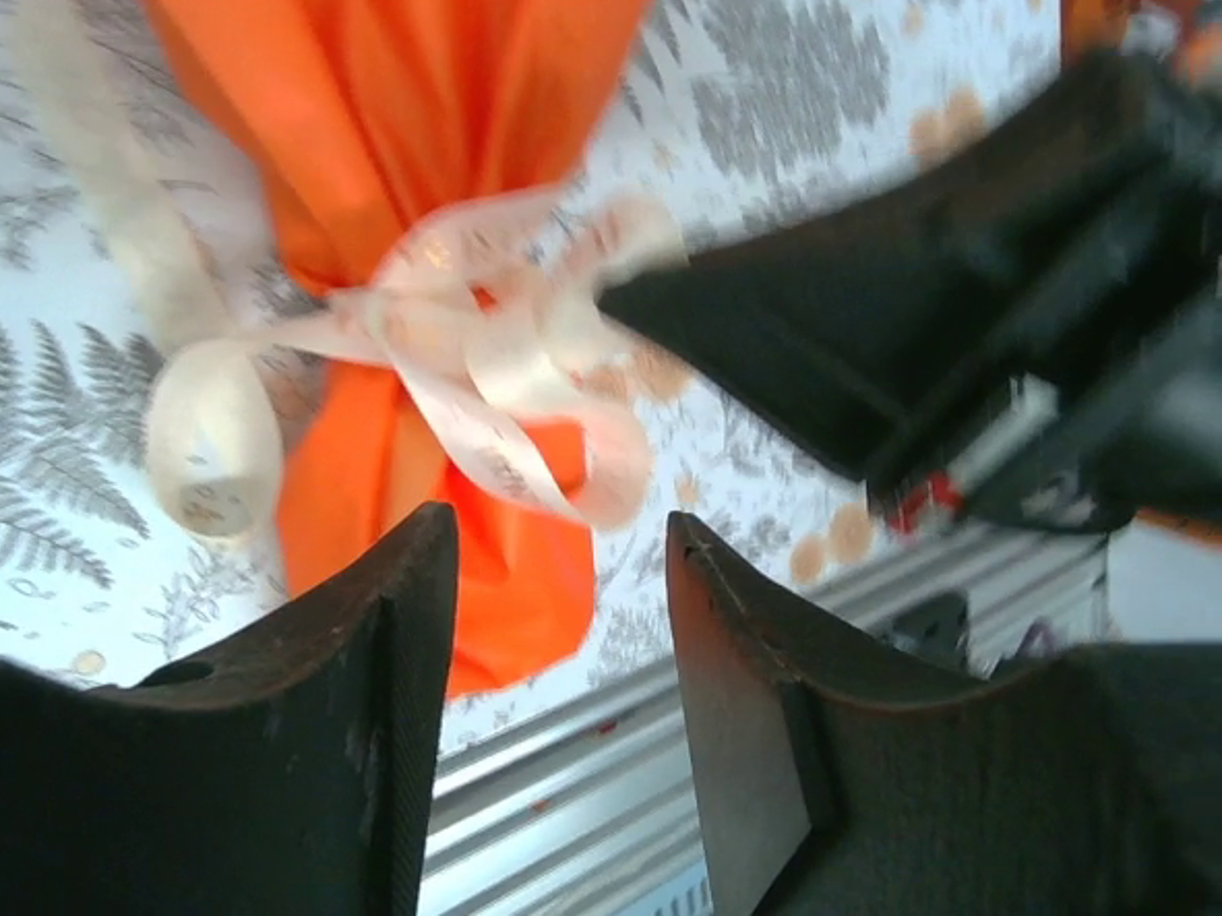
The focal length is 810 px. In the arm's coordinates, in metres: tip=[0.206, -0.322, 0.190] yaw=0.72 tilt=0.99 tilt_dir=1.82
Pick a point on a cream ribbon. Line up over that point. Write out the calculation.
Cream ribbon: pixel (484, 373)
Where the gripper would land: (323, 469)
Offset right in the picture: about 0.032 m
Offset up in the picture: about 0.030 m
Picture right, in the arm's axes = (cos(yaw), sin(yaw)) = (cos(0.72), sin(0.72)) = (0.752, 0.659)
Picture up, in the arm's axes = (-sin(yaw), cos(yaw)) = (-0.659, 0.752)
Move = offset right * picture right + offset up * picture up = 0.032 * (0.752, 0.659) + 0.030 * (-0.659, 0.752) = (0.004, 0.044) m
New position = tip + move = (0.206, -0.322) + (0.004, 0.044) = (0.210, -0.278) m
Length of the move = sqrt(0.004^2 + 0.044^2) = 0.044 m
Lined up before the move (within 0.02 m)? 0.044 >= 0.02, so no
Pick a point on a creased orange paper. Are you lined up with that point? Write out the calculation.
Creased orange paper: pixel (402, 69)
Where the gripper would land: (323, 469)
Offset right in the picture: about 0.025 m
Offset up in the picture: about 0.132 m
Picture right, in the arm's axes = (cos(yaw), sin(yaw)) = (cos(0.72), sin(0.72)) = (0.752, 0.659)
Picture up, in the arm's axes = (-sin(yaw), cos(yaw)) = (-0.659, 0.752)
Move = offset right * picture right + offset up * picture up = 0.025 * (0.752, 0.659) + 0.132 * (-0.659, 0.752) = (-0.068, 0.116) m
New position = tip + move = (0.206, -0.322) + (-0.068, 0.116) = (0.138, -0.206) m
Length of the move = sqrt((-0.068)^2 + 0.116^2) = 0.134 m
Lined up (within 0.02 m)? 0.134 >= 0.02, so no
